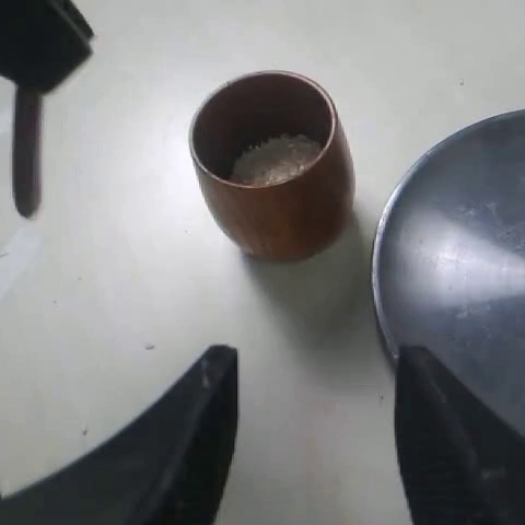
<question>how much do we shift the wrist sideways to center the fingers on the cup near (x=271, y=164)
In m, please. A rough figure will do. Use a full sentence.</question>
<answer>The lateral offset of the cup near (x=271, y=164) from the gripper fingertips is 0.02 m to the left.</answer>
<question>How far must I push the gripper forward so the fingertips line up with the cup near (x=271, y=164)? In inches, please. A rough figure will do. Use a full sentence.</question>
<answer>The forward offset of the cup near (x=271, y=164) from the gripper's fingertips along the gripper's axis is 7 in.</answer>
